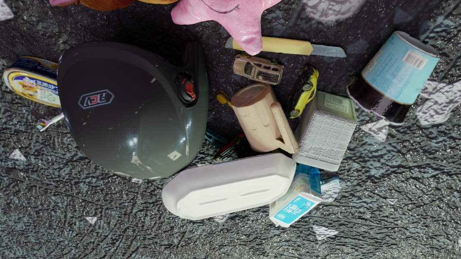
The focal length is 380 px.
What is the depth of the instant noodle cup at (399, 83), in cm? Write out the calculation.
Edges: (413, 37), (370, 113)
Real size ≈ 13.9 cm
Size in the image = sqrt((413 - 370)^2 + (113 - 37)^2) = 87 px
Distance from the camera = focal length * real size / size in the image = 380 * 13.9 / 87 = 60.7 cm
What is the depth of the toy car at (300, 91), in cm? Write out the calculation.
Edges: (312, 65), (290, 118)
Real size ≈ 10.3 cm
Size in the image = sqrt((312 - 290)^2 + (118 - 65)^2) = 57 px
Distance from the camera = focal length * real size / size in the image = 380 * 10.3 / 57 = 68.7 cm
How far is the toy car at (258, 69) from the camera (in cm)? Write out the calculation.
Edges: (232, 62), (282, 74)
Real size ≈ 9.0 cm
Size in the image = sqrt((282 - 232)^2 + (74 - 62)^2) = 51 px
Distance from the camera = focal length * real size / size in the image = 380 * 9.0 / 51 = 67.1 cm
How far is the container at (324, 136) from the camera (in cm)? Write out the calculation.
Edges: (338, 95), (310, 165)
Real size ≈ 13.8 cm
Size in the image = sqrt((338 - 310)^2 + (165 - 95)^2) = 75 px
Distance from the camera = focal length * real size / size in the image = 380 * 13.8 / 75 = 69.9 cm
